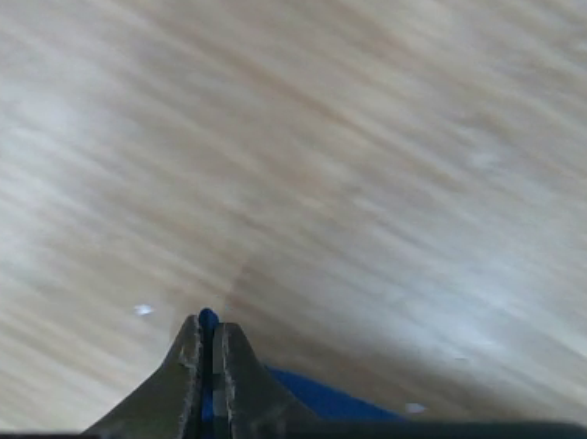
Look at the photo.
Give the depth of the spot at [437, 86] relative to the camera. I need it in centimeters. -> 15 centimeters
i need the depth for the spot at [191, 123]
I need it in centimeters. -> 15 centimeters
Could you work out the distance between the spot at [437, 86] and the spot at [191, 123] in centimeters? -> 6 centimeters
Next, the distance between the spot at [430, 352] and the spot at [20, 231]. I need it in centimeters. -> 12 centimeters
